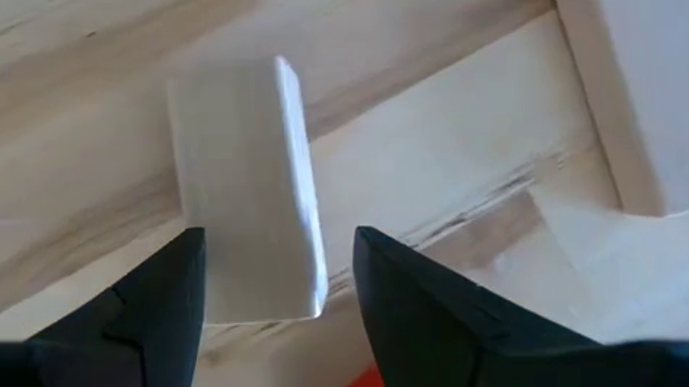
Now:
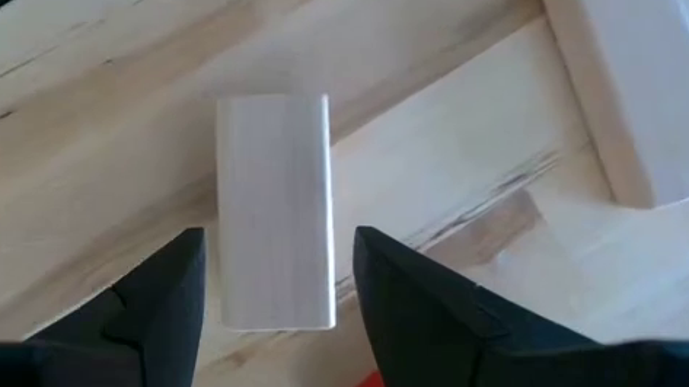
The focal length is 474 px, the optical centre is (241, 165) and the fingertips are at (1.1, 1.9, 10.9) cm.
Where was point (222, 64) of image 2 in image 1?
[214, 42]
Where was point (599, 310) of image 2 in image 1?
[603, 319]
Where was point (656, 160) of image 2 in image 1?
[668, 166]
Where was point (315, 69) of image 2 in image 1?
[311, 51]
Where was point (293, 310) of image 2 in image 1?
[279, 302]
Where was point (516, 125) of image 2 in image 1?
[521, 124]
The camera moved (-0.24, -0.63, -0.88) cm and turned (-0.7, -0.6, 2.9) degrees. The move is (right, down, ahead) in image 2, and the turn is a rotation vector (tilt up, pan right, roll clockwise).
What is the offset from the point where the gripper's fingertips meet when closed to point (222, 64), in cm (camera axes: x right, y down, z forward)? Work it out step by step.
In image 1: (214, 42)
Lens distortion: small
Corrected for the turn = (214, 42) rotated by (0.7, 0.6, -2.9) degrees = (213, 37)
Shift in y = 37 − 64 = -27 px
Pixels from centre = 37 − 165 = -128 px
Depth = (focal length × move down − pixels from centre × move ahead) / shift = (474 × (-0.63) − (-128) × (-0.88)) / (-27) = (-298.62 − 112.64) / (-27) = -411.26 / (-27) = 15.2 cm
Right of the camera = (x − centre x) × depth / focal length = (222 − 241) × 15.2 / 474 = -0.6 cm
Down from the camera = (y − centre y) × depth / focal length = (64 − 165) × 15.2 / 474 = -3.2 cm
From the fingertips = (right, down, depth) − fingertips = (-0.6, -3.2, 15.2) − (1.1, 1.9, 10.9) = (-1.7, -5.1, 4.3) cm
Would closing now pinch that exact spot? no
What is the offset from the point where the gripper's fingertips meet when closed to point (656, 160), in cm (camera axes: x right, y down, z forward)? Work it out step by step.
In image 1: (668, 166)
Lens distortion: small
Corrected for the turn = (668, 166) rotated by (0.7, 0.6, -2.9) degrees = (677, 138)
Shift in y = 138 − 160 = -22 px
Pixels from centre = 138 − 165 = -27 px
Depth = (focal length × move down − pixels from centre × move ahead) / shift = (474 × (-0.63) − (-27) × (-0.88)) / (-22) = (-298.62 − 23.76) / (-22) = -322.38 / (-22) = 14.7 cm
Right of the camera = (x − centre x) × depth / focal length = (656 − 241) × 14.7 / 474 = 12.9 cm
Down from the camera = (y − centre y) × depth / focal length = (160 − 165) × 14.7 / 474 = -0.2 cm
From the fingertips = (right, down, depth) − fingertips = (12.9, -0.2, 14.7) − (1.1, 1.9, 10.9) = (11.8, -2.1, 3.8) cm
Would closing now pinch that exact spot? no
